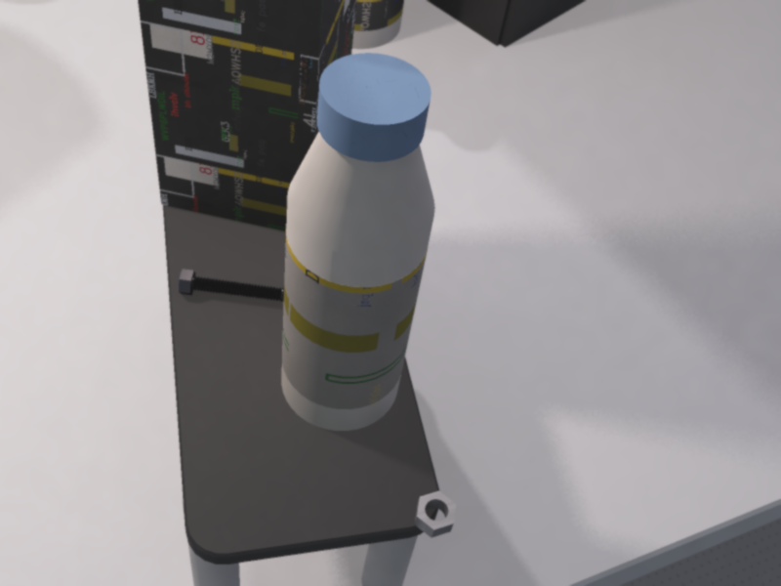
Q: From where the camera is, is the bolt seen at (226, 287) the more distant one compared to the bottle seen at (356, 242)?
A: Yes.
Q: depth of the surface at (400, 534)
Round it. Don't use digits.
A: Thirteen inches.
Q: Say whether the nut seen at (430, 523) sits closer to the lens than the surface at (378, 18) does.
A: Yes.
